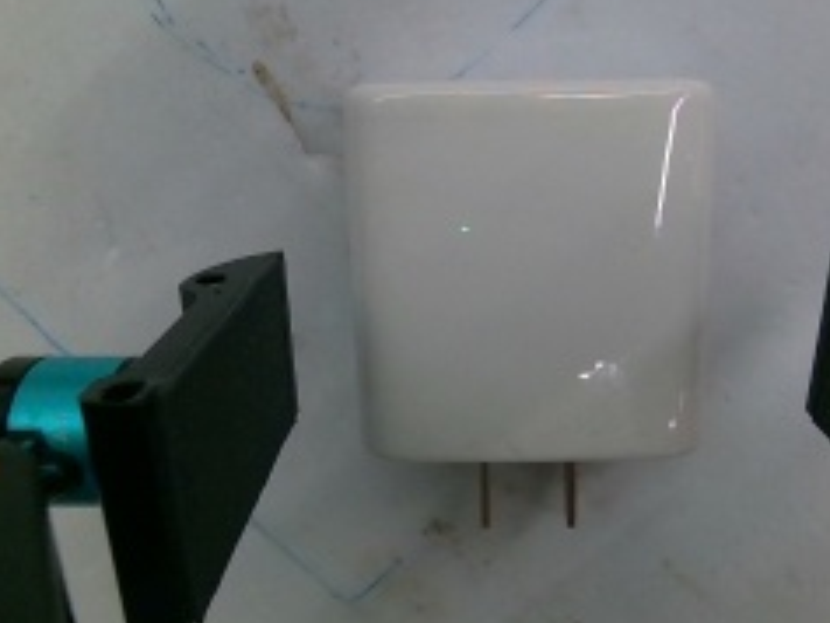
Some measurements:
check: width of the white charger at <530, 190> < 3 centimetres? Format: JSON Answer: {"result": false}
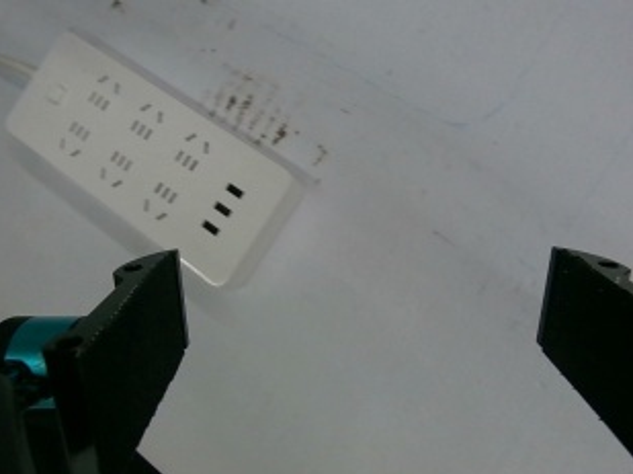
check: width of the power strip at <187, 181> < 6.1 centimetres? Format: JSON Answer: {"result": false}
